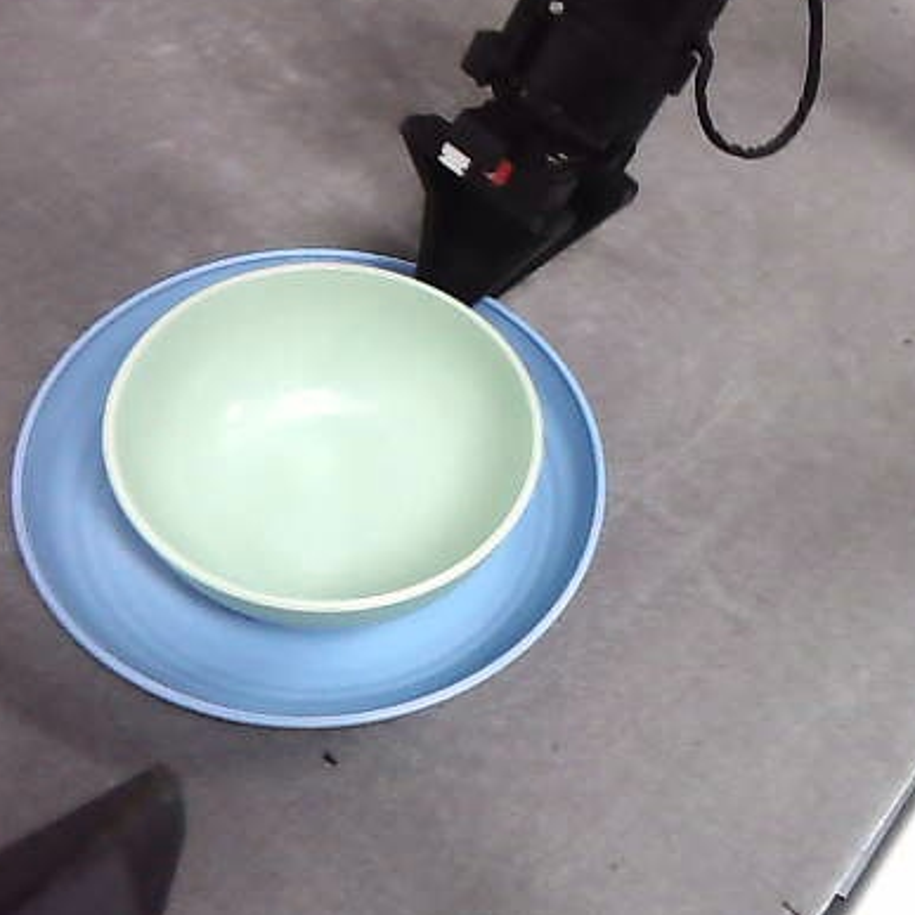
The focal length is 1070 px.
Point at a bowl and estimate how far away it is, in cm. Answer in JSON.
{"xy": [322, 426], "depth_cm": 40.6}
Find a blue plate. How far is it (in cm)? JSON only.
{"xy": [192, 651], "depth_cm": 35.5}
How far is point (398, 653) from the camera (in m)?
0.368
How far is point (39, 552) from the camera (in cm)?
34.4
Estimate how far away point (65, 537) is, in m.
0.359
